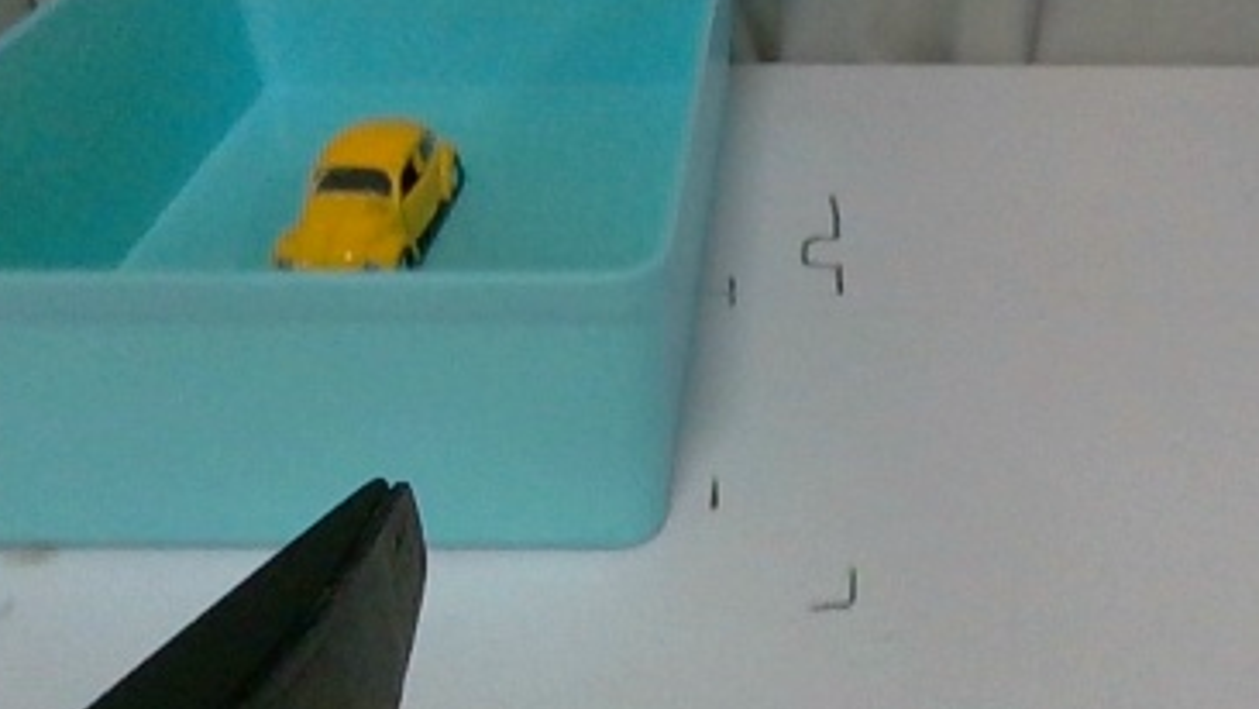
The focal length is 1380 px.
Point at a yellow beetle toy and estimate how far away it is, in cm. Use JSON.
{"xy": [369, 201], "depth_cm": 49.7}
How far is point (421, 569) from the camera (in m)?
0.108
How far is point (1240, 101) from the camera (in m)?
0.683
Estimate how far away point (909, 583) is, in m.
0.426
